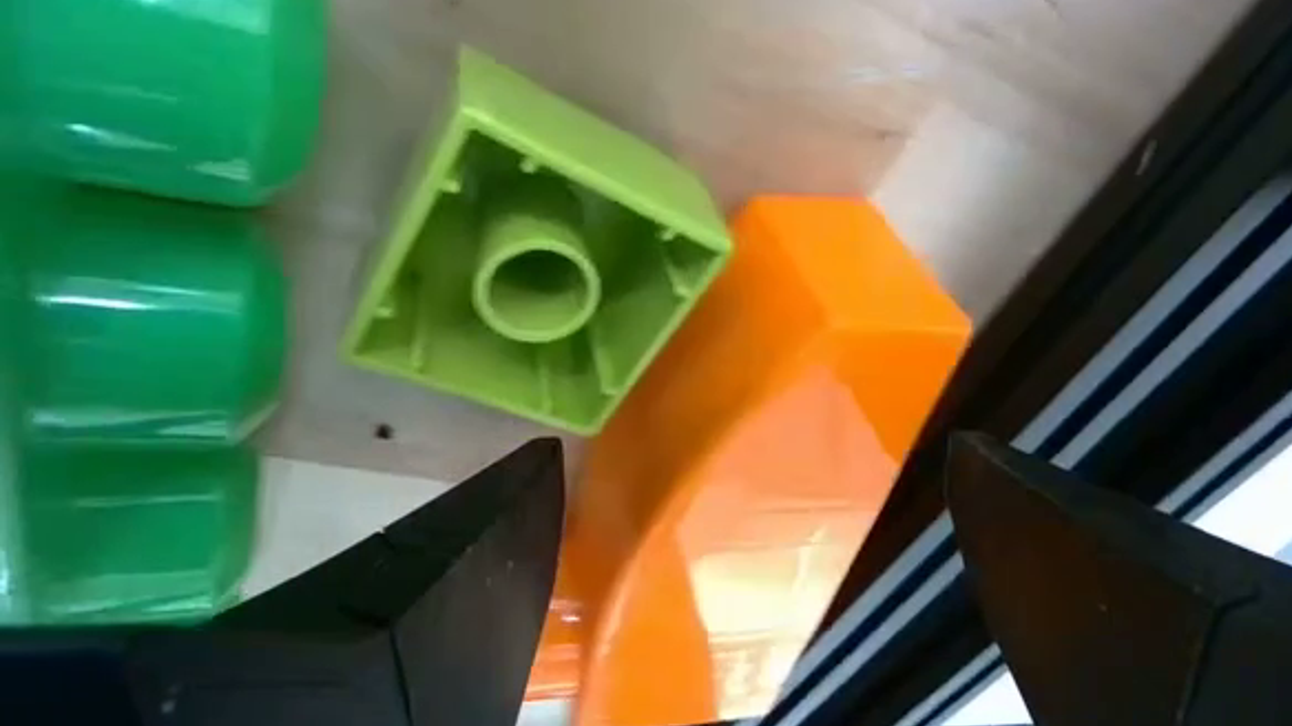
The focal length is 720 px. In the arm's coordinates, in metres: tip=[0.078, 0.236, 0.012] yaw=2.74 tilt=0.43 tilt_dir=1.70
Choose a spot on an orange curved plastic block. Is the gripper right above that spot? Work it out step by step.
Orange curved plastic block: pixel (748, 448)
Going straight down, the gripper lands at: (773, 478)
Gap right in the image ≈ -0.007 m
Gap up in the image ≈ 0.016 m
Image right, in the arm's axes = (cos(yaw), sin(yaw)) = (cos(2.74), sin(2.74)) = (-0.920, 0.391)
Image up, in the arm's axes = (-sin(yaw), cos(yaw)) = (-0.391, -0.920)
Move = gap right × image right + gap up × image up = -0.007 × (-0.920, 0.391) + 0.016 × (-0.391, -0.920) = (0.000, -0.017) m
New position = tip + move = (0.078, 0.236) + (0.000, -0.017) = (0.078, 0.219) m
Length of the move = √(0.000² + (-0.017)²) = 0.017 m
Lined up (within 0.02 m)? 0.017 < 0.02, so yes
